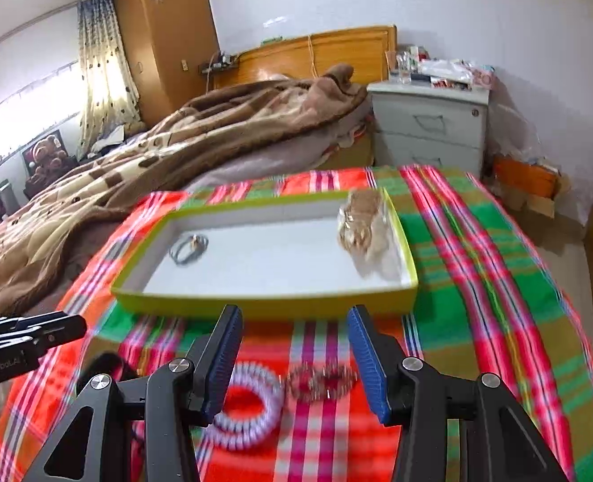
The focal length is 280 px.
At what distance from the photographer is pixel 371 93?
786mm

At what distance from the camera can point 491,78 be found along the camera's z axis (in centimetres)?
69.8

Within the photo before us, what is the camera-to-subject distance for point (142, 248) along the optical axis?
0.928 ft

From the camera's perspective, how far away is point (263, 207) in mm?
321

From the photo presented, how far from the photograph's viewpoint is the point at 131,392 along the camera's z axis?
2.54 inches

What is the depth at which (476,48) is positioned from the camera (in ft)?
2.486

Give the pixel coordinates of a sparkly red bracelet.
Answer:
[321,383]

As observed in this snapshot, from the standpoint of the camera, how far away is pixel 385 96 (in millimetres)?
764

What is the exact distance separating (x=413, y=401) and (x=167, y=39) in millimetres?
2257

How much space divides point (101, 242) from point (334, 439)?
1.836 ft

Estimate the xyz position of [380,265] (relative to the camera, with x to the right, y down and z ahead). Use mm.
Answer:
(77, 22, 241)

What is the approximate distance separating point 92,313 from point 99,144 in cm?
232.1

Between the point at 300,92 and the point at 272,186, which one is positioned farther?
the point at 300,92

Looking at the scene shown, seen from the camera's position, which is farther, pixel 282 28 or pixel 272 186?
pixel 282 28

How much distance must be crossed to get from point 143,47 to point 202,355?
93.22 inches

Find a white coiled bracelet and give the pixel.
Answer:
[248,407]

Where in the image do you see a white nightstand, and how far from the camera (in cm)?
(428, 131), 74.2 cm

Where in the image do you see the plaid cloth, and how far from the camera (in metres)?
(495, 300), 0.182 metres

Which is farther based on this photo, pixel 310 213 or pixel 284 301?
pixel 310 213

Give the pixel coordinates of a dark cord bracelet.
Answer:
(189, 248)

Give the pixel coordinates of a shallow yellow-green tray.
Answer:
(267, 300)

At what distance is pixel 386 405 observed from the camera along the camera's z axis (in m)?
0.065

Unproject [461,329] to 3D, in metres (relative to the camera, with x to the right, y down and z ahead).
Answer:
(0.124, 0.066, 0.172)
